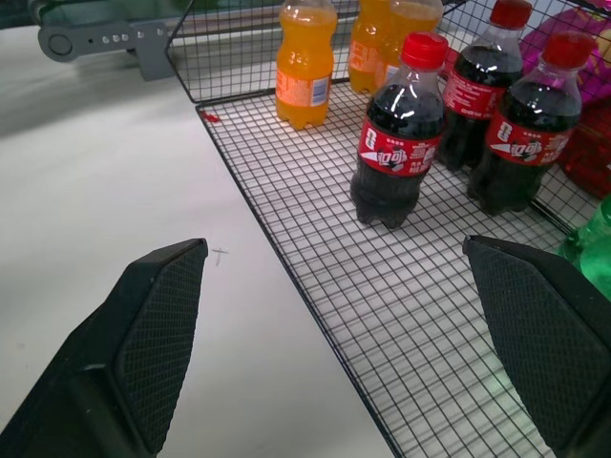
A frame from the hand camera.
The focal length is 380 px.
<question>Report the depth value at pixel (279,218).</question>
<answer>roughly 34.1 cm</answer>
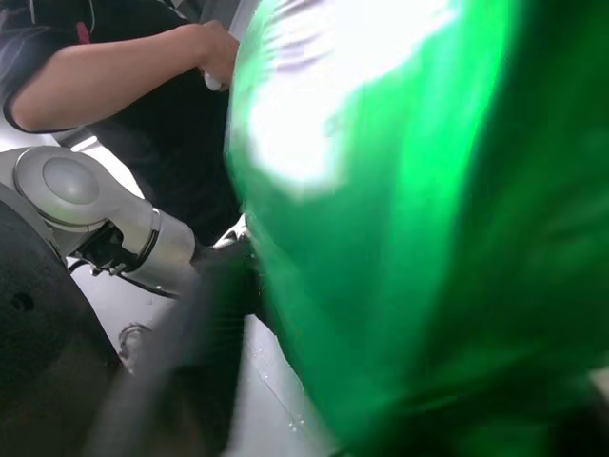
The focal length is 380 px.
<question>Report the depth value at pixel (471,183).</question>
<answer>roughly 7.0 cm</answer>
